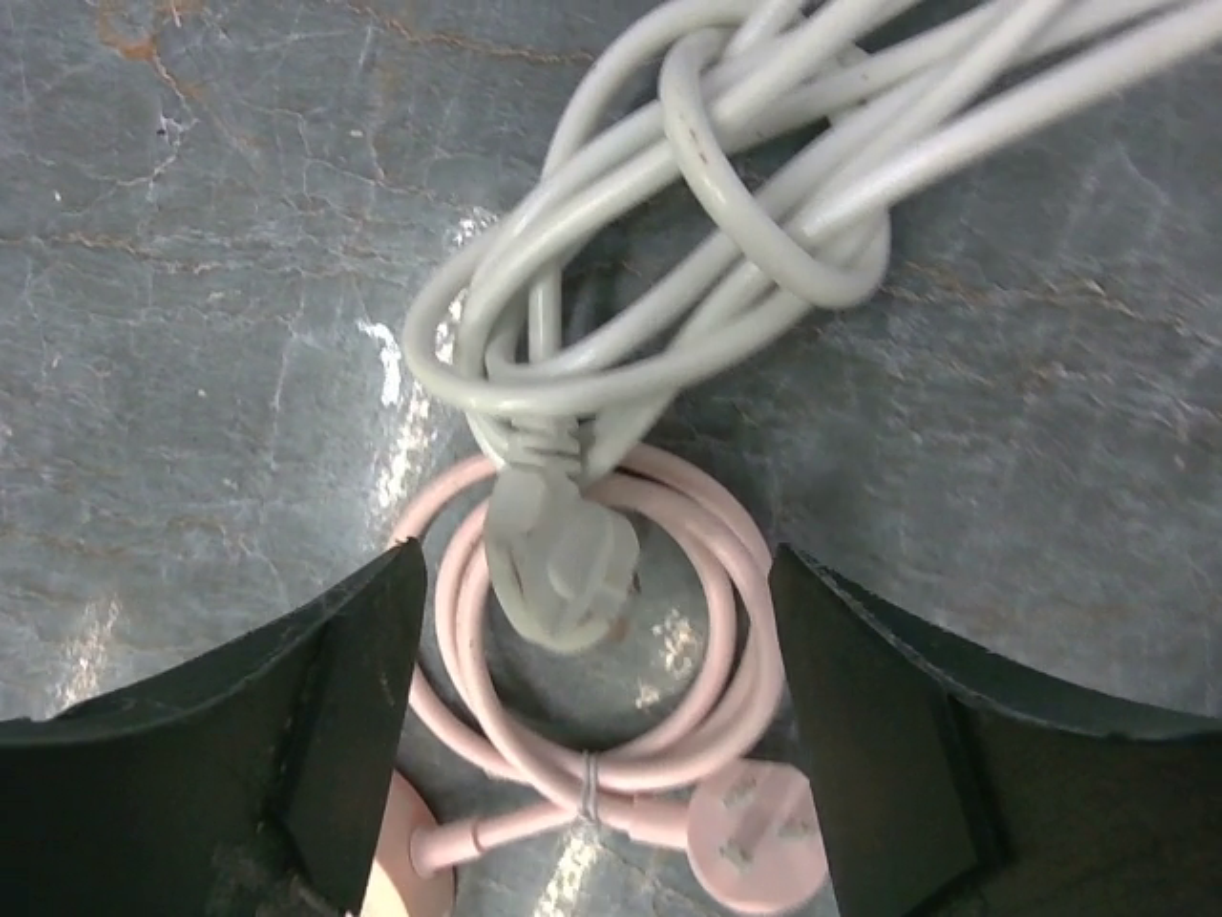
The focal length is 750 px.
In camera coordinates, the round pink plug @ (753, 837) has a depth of 18.3 cm.
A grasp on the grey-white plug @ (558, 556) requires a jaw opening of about 3.4 cm.
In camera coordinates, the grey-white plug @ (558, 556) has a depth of 16.0 cm.
